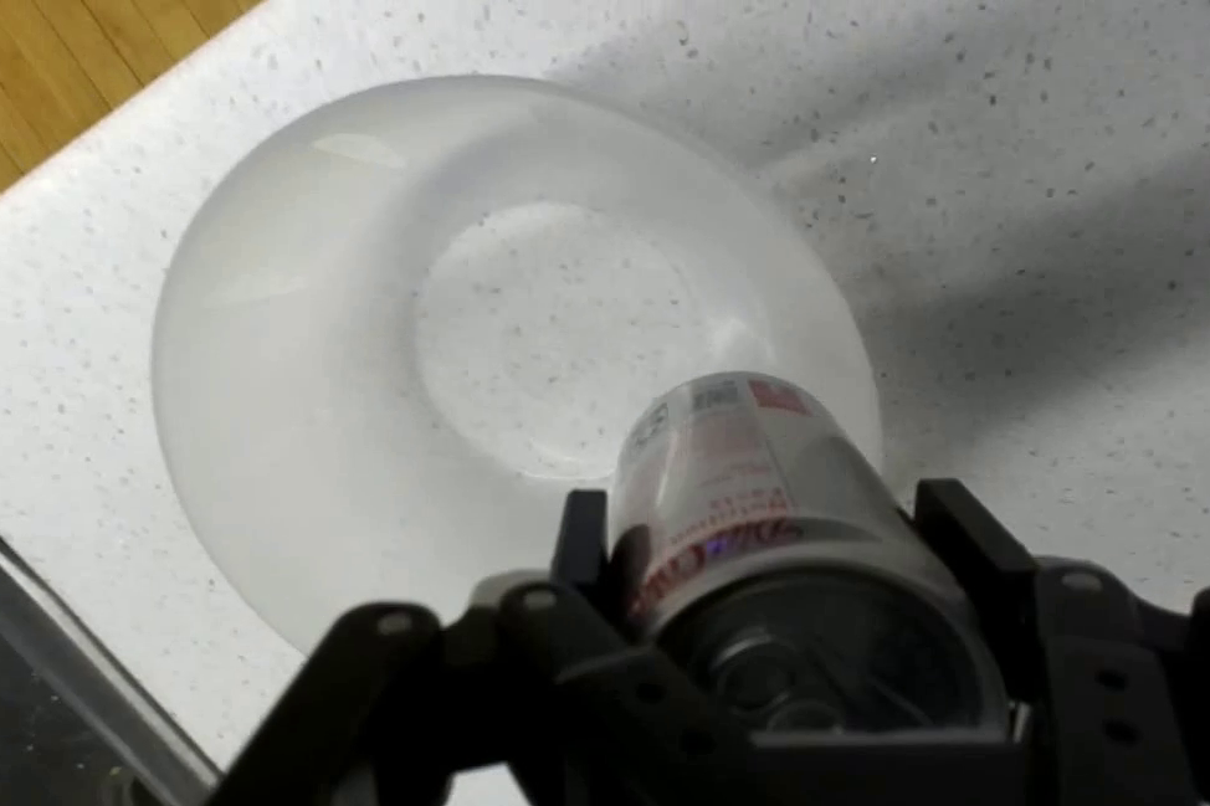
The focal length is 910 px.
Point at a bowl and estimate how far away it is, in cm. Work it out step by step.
Location: (316, 373)
Endpoints: (159, 441), (784, 217)
Span in pixels = sqrt((784 - 159)**2 + (441 - 217)**2) = 664 px
Real span ~ 19.5 cm
Depth = focal length * real span / span in pixels = 910 * 19.5 / 664 = 26.7 cm
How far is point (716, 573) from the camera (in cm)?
12.0
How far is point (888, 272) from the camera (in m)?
0.298
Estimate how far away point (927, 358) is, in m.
0.308
